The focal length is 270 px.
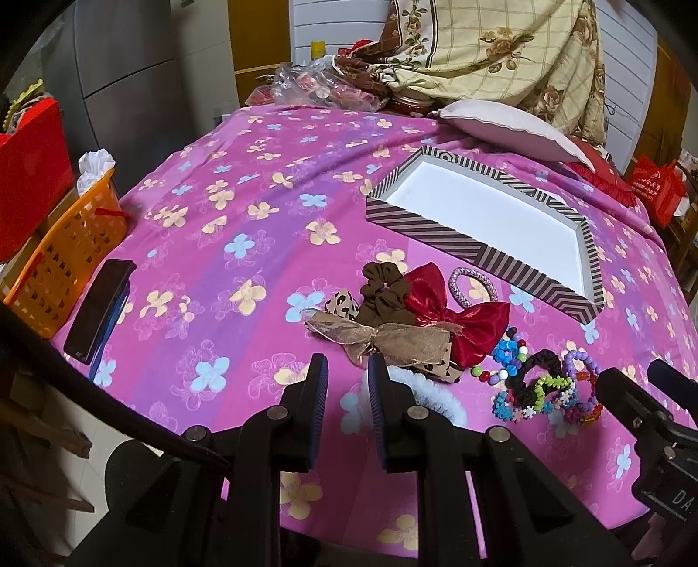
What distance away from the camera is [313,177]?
40.1cm

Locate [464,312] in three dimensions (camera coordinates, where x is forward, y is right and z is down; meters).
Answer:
(0.216, 0.099, 0.017)

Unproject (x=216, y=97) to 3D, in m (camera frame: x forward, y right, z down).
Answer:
(1.124, -0.783, -1.152)

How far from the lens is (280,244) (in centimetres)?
31.4

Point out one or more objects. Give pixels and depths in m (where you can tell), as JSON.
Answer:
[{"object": "fluffy white scrunchie", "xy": [432, 393], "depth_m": 0.164}, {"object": "dark phone", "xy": [100, 314]}, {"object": "beige ribbon bow", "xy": [393, 343], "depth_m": 0.191}, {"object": "orange basket", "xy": [66, 257]}]

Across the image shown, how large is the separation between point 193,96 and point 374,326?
5.893ft

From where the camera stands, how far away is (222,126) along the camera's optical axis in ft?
1.98

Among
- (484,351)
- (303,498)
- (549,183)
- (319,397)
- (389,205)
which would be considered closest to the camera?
(319,397)

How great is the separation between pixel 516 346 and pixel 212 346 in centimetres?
29.5

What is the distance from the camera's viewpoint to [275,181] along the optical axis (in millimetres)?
382

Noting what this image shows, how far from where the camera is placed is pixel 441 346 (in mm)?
179

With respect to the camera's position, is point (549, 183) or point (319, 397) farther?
point (549, 183)

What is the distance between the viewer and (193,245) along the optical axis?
1.019 ft

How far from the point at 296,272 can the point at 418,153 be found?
1.025 ft

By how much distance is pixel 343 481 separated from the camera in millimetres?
166

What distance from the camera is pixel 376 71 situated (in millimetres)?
725

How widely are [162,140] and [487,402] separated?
1.51m

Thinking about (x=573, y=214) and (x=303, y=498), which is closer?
(x=303, y=498)
